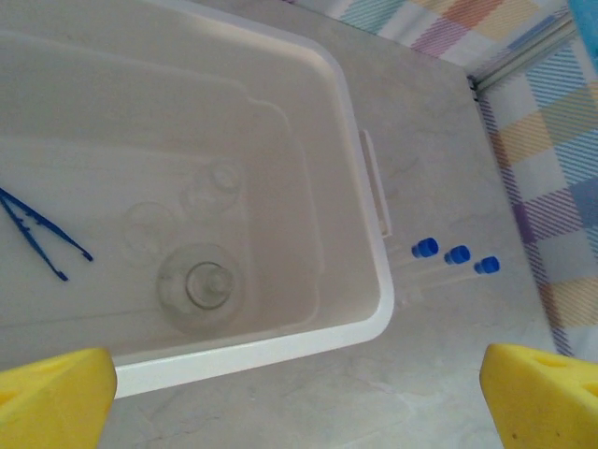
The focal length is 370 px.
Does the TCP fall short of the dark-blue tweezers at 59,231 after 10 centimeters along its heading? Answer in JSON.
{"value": true}
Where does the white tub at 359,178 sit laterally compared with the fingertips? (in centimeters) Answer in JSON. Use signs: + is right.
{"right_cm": 4.9}
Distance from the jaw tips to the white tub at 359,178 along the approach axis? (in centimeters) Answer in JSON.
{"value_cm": 19.8}
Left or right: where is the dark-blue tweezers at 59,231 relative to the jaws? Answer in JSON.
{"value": "left"}
